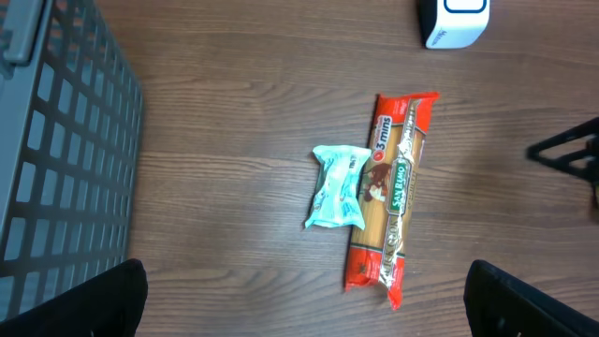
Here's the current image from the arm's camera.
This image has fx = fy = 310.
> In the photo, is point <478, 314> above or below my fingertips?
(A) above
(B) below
(B) below
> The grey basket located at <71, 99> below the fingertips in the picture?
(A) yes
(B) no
(B) no
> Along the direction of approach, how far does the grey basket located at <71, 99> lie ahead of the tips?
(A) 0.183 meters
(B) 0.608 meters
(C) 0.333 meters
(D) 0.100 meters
(A) 0.183 meters
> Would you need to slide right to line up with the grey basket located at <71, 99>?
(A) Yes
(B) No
(B) No
